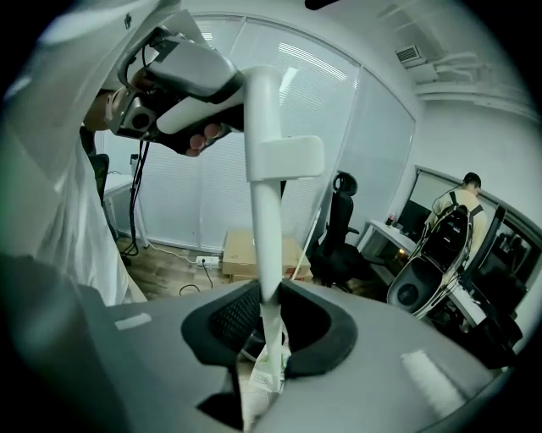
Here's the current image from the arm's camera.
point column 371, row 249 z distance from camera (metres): 1.760
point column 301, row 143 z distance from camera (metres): 0.068
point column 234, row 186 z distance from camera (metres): 1.097
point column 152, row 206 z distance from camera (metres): 1.029
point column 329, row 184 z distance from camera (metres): 1.204
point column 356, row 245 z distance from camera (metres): 1.667
